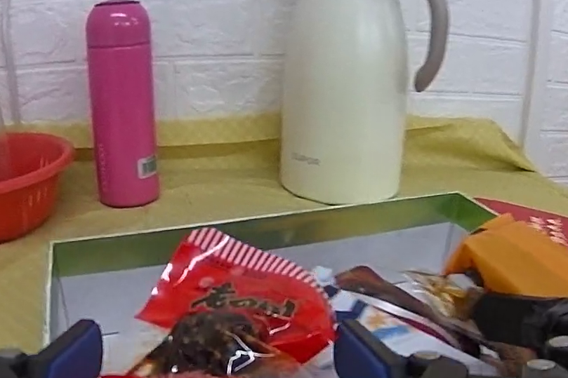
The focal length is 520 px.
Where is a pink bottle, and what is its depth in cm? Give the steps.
Position in the image: (121, 76)
Opposite edges: (116, 0), (128, 206)
Size in the image = sqrt((128 - 116)^2 + (206 - 0)^2) = 206 px
Real size: about 20.0 cm
Depth = focal length * real size / size in the image = 520 * 20.0 / 206 = 50.5 cm
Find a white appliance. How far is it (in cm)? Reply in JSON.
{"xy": [347, 45], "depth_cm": 46.7}
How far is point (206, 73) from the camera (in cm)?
57.0
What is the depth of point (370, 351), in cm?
11.8
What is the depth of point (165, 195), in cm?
54.0
